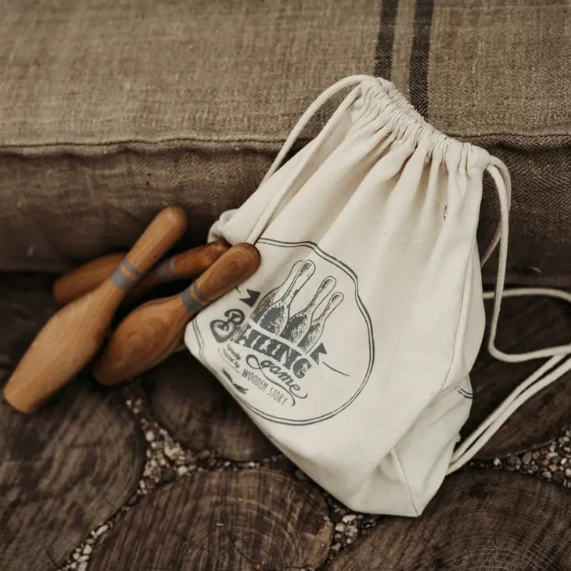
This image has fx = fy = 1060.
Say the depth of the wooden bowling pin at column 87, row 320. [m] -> 0.756 m.
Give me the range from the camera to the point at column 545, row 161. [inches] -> I'd say 28.3 in.
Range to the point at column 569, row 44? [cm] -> About 72.8 cm from the camera.
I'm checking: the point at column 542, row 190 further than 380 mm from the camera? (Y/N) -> Y
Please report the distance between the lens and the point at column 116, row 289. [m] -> Around 0.760 m.
